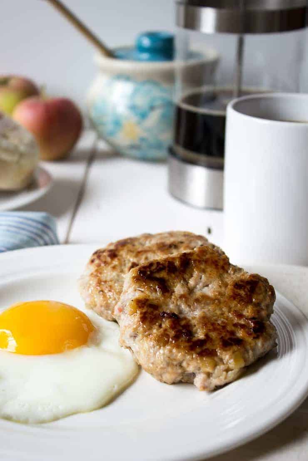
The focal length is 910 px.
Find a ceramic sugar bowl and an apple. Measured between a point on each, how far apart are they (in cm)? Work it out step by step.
Ceramic sugar bowl: at (141, 95), depth ≈ 82.9 cm
Apple: at (50, 124), depth ≈ 84.9 cm
Gap in the image plane ≈ 8.8 cm
Depth gap = 84.9 − 82.9 = 2.0 cm
Total distance = √(gap in the image plane² + depth gap²) = √(8.8² + 2.0²) = 9.0 cm
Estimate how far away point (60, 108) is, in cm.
85.6
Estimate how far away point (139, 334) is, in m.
0.529
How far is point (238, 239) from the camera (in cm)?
63.8
